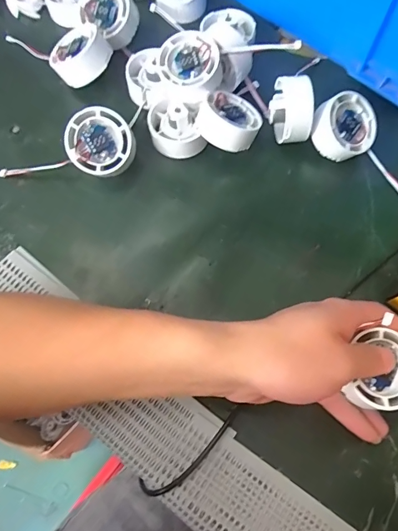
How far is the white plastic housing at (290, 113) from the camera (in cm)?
34.7
